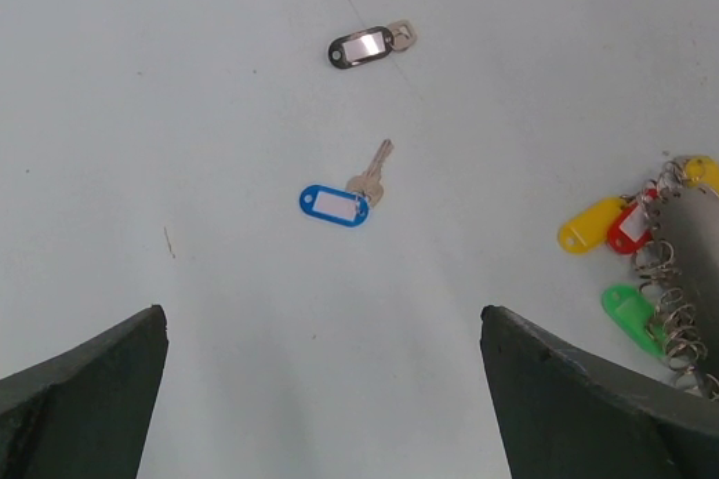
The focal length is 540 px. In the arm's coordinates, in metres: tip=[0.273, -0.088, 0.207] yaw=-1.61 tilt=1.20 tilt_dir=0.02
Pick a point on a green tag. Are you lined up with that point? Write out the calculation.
Green tag: at (624, 304)
Where the gripper would land if it went straight down: (371, 381)
Gap right in the picture ≈ 0.154 m
Gap up in the picture ≈ 0.042 m
Picture right, in the arm's axes = (cos(yaw), sin(yaw)) = (cos(-1.61), sin(-1.61)) = (-0.039, -0.999)
Picture up, in the arm's axes = (-sin(yaw), cos(yaw)) = (0.999, -0.039)
Move = gap right × picture right + gap up × picture up = 0.154 × (-0.039, -0.999) + 0.042 × (0.999, -0.039) = (0.036, -0.155) m
Goal = tip + move = (0.273, -0.088) + (0.036, -0.155) = (0.309, -0.243) m
Distance to move = √(0.036² + (-0.155)²) = 0.159 m
Lined up (within 0.02 m)? 0.159 ≥ 0.02, so no
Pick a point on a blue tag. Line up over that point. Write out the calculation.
Blue tag: at (342, 207)
Where the gripper would land if it went straight down: (371, 381)
Gap right in the picture ≈ -0.015 m
Gap up in the picture ≈ 0.113 m
Picture right, in the arm's axes = (cos(yaw), sin(yaw)) = (cos(-1.61), sin(-1.61)) = (-0.039, -0.999)
Picture up, in the arm's axes = (-sin(yaw), cos(yaw)) = (0.999, -0.039)
Move = gap right × picture right + gap up × picture up = -0.015 × (-0.039, -0.999) + 0.113 × (0.999, -0.039) = (0.113, 0.011) m
Goal = tip + move = (0.273, -0.088) + (0.113, 0.011) = (0.386, -0.077) m
Distance to move = √(0.113² + 0.011²) = 0.114 m
Lined up before moving (within 0.02 m)? 0.114 ≥ 0.02, so no
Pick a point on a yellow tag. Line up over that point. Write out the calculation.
Yellow tag: at (585, 231)
Where the gripper would land if it went straight down: (371, 381)
Gap right in the picture ≈ 0.139 m
Gap up in the picture ≈ 0.090 m
Picture right, in the arm's axes = (cos(yaw), sin(yaw)) = (cos(-1.61), sin(-1.61)) = (-0.039, -0.999)
Picture up, in the arm's axes = (-sin(yaw), cos(yaw)) = (0.999, -0.039)
Move = gap right × picture right + gap up × picture up = 0.139 × (-0.039, -0.999) + 0.090 × (0.999, -0.039) = (0.084, -0.142) m
Goal = tip + move = (0.273, -0.088) + (0.084, -0.142) = (0.357, -0.230) m
Distance to move = √(0.084² + (-0.142)²) = 0.165 m
Lined up before moving (within 0.02 m)? 0.165 ≥ 0.02, so no
